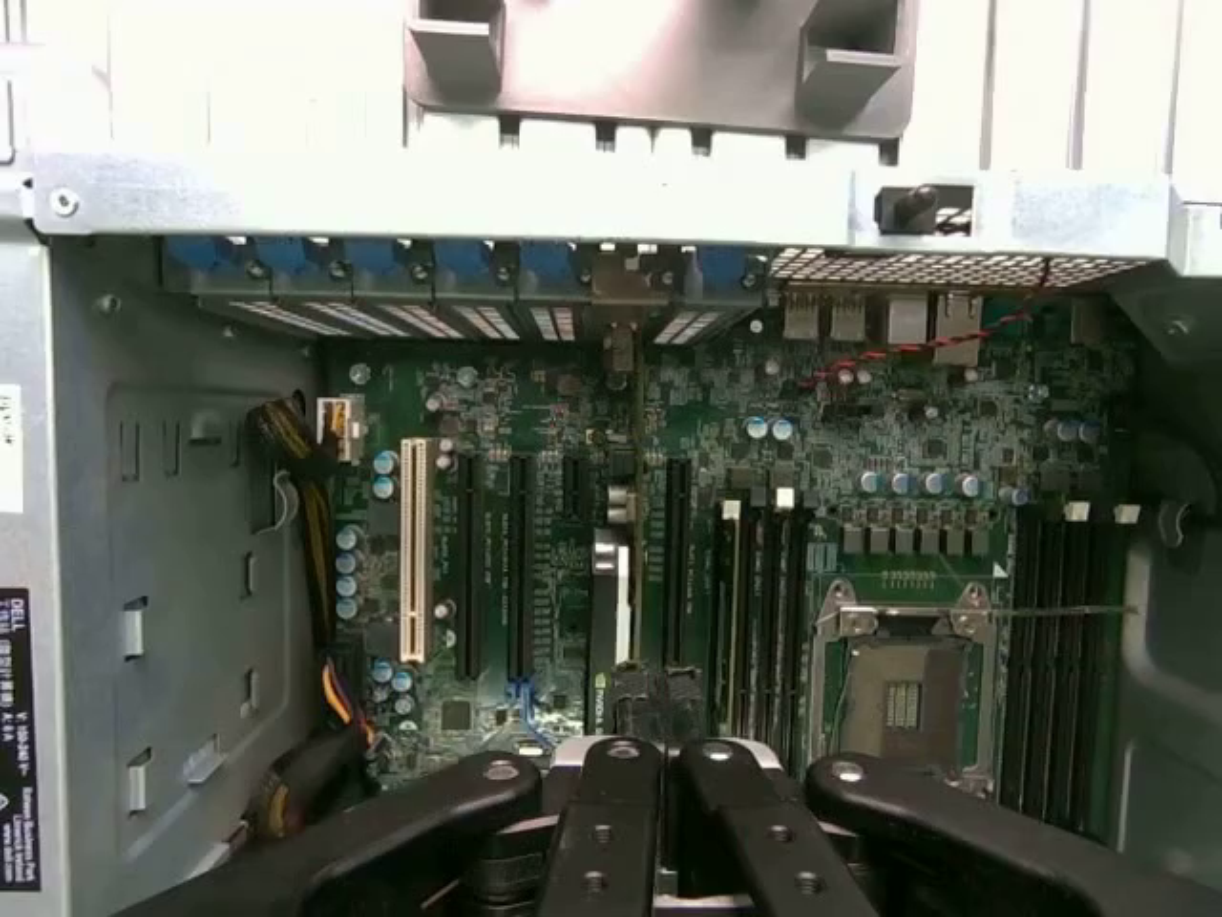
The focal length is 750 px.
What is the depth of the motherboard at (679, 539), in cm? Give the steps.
Actual size ≈ 27.4 cm
Endpoints: (335, 536), (1023, 542)
Apparent size = √((1023 − 335)² + (542 − 536)²) = 688 px
Depth = focal length × actual size ÷ apparent size = 750 × 27.4 ÷ 688 = 29.9 cm
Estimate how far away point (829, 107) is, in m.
0.305
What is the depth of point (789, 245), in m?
0.148
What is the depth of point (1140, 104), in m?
0.313
